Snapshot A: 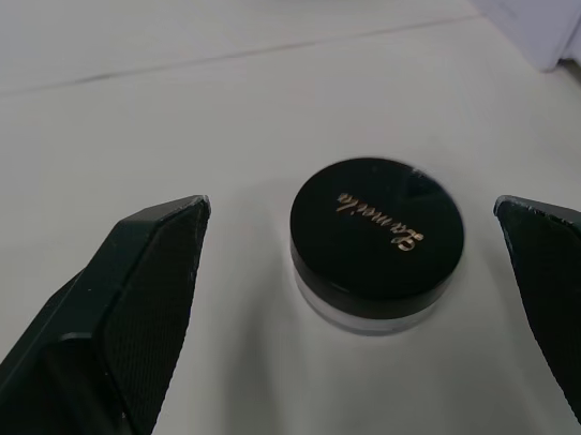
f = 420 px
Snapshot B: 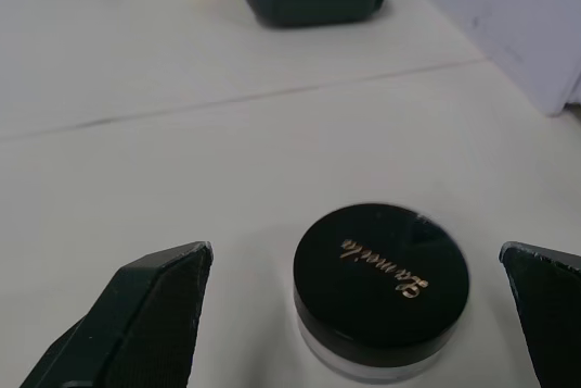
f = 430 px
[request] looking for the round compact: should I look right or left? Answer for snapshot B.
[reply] Right
